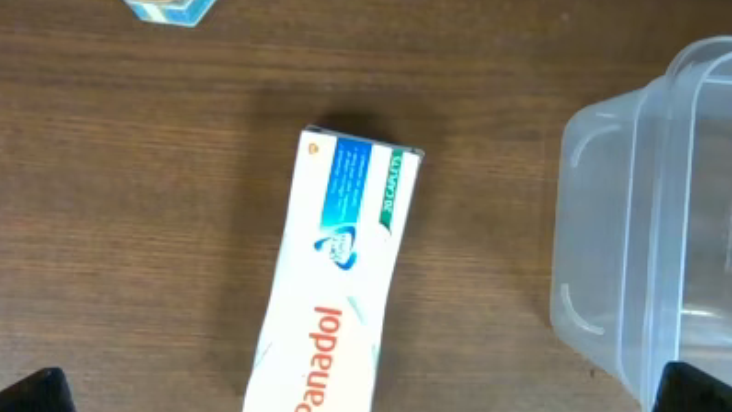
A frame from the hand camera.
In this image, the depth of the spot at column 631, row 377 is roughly 0.193m.
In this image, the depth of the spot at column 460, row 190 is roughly 0.274m.
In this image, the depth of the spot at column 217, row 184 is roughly 0.259m.
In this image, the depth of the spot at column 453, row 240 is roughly 0.274m.
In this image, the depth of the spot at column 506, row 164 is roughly 0.277m.
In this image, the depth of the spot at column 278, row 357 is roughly 0.235m.
